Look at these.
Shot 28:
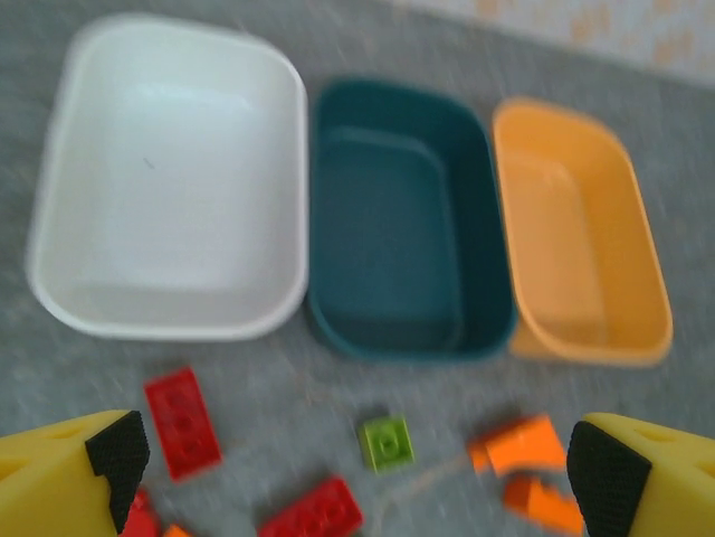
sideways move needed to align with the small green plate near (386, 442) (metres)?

right: 0.021

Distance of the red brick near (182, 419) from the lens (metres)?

0.284

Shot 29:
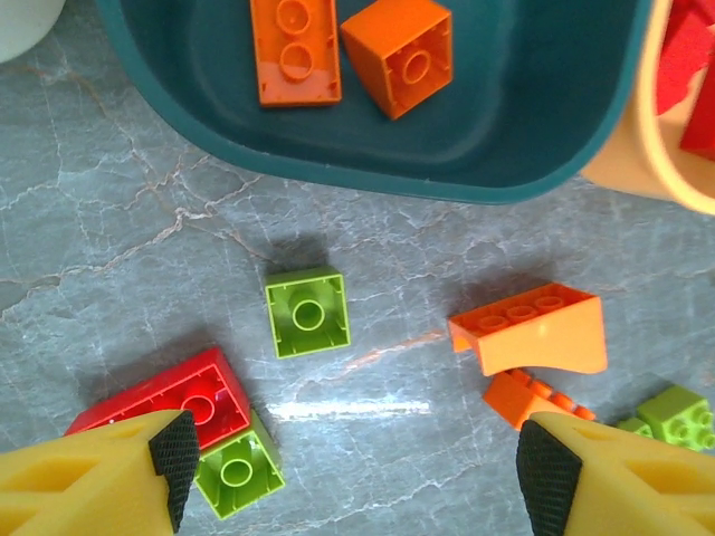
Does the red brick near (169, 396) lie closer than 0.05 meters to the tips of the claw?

no

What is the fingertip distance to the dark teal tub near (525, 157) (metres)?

0.128

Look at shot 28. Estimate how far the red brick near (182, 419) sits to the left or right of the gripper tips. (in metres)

left: 0.113

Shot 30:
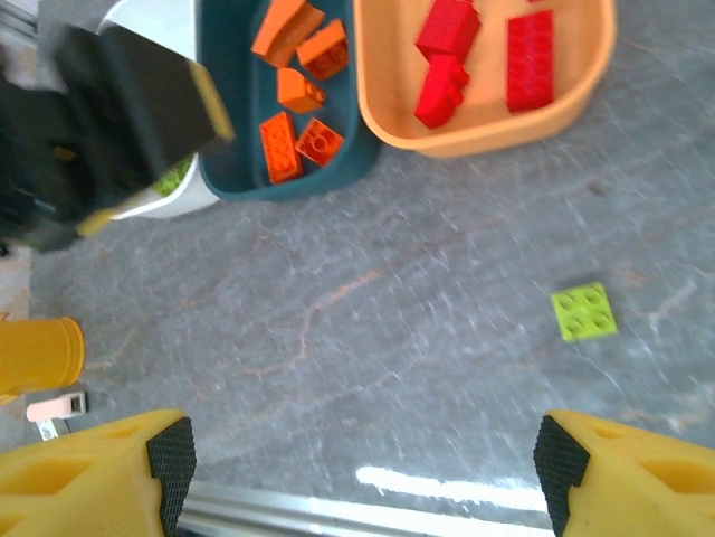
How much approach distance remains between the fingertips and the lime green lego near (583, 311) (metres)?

0.170

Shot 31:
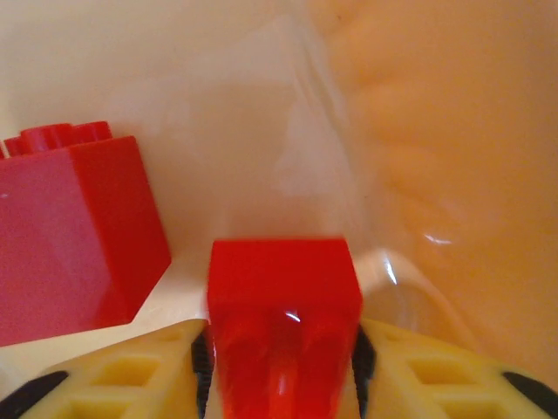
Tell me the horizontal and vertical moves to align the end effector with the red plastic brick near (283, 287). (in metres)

left: 0.000, up: 0.021

